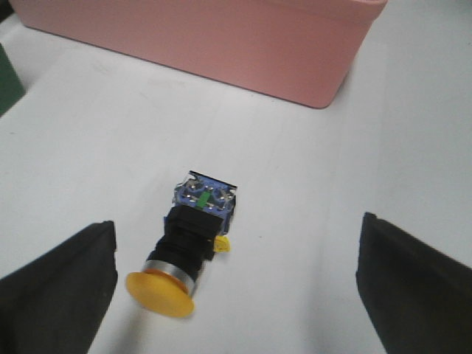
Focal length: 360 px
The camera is two hundred eleven millimetres above the tabletop.
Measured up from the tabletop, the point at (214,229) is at thirty millimetres.
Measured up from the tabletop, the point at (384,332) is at one hundred seventeen millimetres.
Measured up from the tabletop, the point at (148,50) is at sixteen millimetres.
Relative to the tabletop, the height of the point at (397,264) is one hundred thirty-one millimetres.
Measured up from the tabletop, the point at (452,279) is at one hundred forty-five millimetres.
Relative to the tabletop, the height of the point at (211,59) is twenty-five millimetres.
